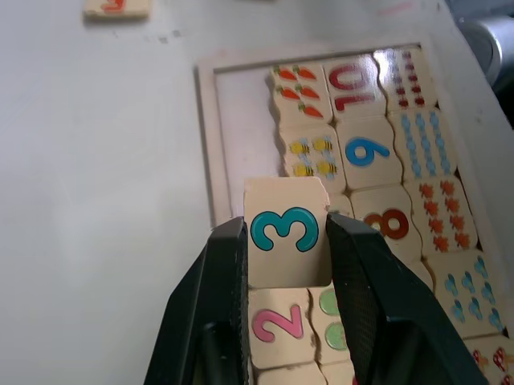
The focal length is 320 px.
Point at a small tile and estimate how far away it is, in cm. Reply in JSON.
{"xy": [372, 164], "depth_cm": 15.4}
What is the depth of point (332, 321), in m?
0.137
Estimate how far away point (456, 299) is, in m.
0.140
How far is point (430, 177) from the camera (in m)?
0.153
